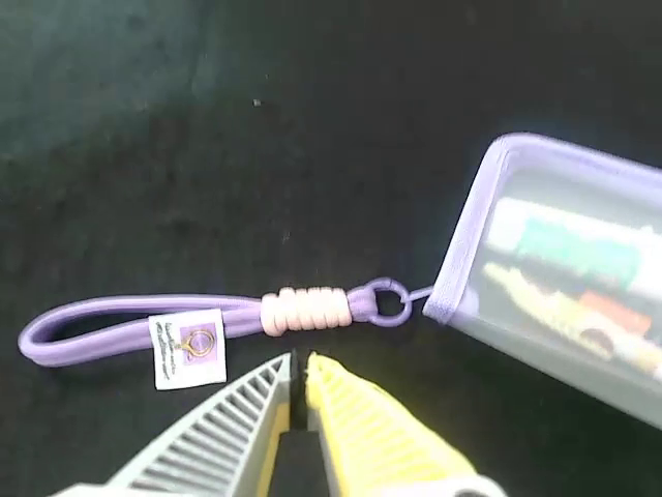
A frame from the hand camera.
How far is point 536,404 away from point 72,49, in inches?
approx. 12.3 inches
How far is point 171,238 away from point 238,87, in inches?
approx. 3.9 inches
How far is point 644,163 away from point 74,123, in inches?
approx. 11.8 inches
